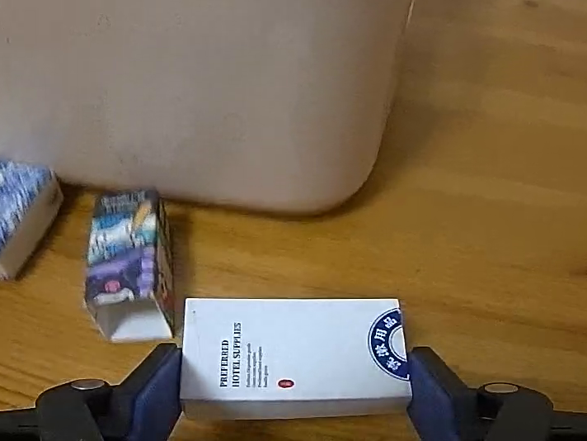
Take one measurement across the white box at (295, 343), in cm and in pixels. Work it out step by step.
Real size ≈ 2.9 cm
Endpoints: (295, 299), (295, 418)
Size in pixels = 418 - 299 = 119 px
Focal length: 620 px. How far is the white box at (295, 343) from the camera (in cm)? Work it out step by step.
Distance from the camera = focal length × real size / size in pixels = 620 × 2.9 / 119 = 15.1 cm
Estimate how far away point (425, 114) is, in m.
0.289
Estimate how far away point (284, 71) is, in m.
0.178
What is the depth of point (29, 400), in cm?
18.3
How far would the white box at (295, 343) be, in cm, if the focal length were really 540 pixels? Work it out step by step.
Distance from the camera = focal length × real size / size in pixels = 540 × 2.9 / 119 = 13.2 cm
